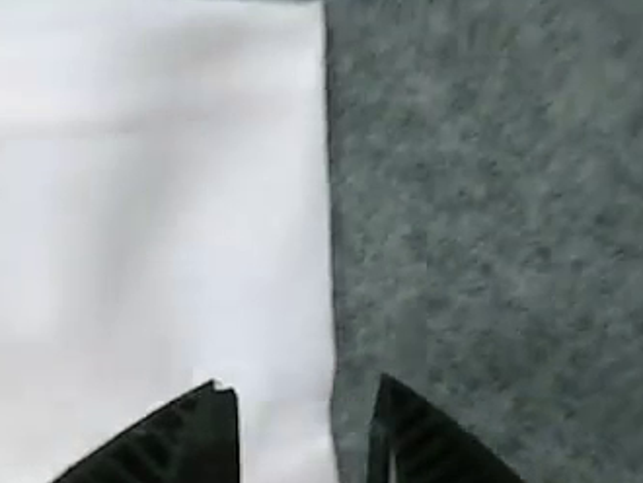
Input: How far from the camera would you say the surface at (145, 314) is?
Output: Along the camera's viewing axis, the surface at (145, 314) is 16.9 centimeters out.
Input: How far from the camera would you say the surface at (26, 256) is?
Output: Along the camera's viewing axis, the surface at (26, 256) is 16.4 centimeters out.
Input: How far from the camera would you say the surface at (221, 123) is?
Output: Along the camera's viewing axis, the surface at (221, 123) is 16.8 centimeters out.
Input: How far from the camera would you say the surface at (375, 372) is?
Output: Along the camera's viewing axis, the surface at (375, 372) is 18.0 centimeters out.
